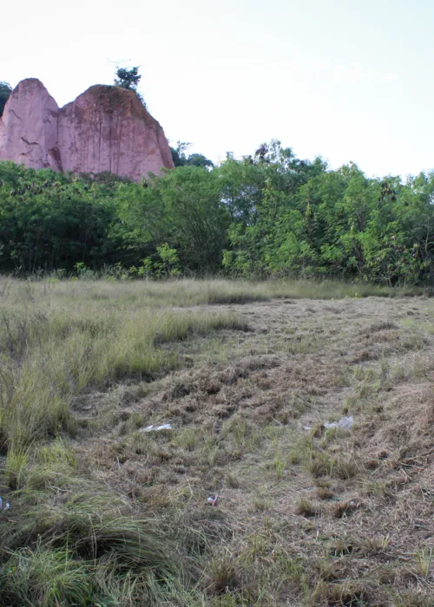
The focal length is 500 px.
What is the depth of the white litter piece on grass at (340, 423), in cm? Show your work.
Edge pixels: (323, 424), (353, 422)
True span ≈ 23.5 cm
Span in pixels = √((353 - 323)² + (424 - 422)²) = 30 px
Distance = focal length × true span / span in pixels = 500 × 23.5 / 30 = 391.7 cm
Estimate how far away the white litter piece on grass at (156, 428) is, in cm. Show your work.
Edge pixels: (140, 429), (172, 426)
True span ≈ 24.8 cm
Span in pixels = √((172 - 140)² + (429 - 426)²) = 32 px
Distance = focal length × true span / span in pixels = 500 × 24.8 / 32 = 387.5 cm
